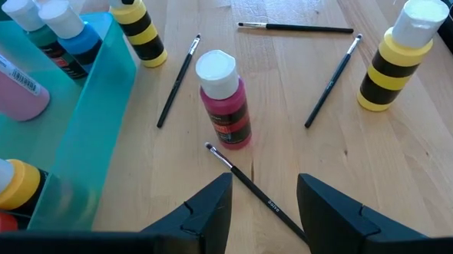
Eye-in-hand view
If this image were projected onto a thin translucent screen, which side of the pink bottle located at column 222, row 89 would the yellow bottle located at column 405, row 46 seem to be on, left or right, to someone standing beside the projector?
right

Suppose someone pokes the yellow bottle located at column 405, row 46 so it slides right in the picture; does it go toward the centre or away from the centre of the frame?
away from the centre

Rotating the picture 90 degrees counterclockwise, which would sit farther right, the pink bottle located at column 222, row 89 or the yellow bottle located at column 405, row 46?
the pink bottle

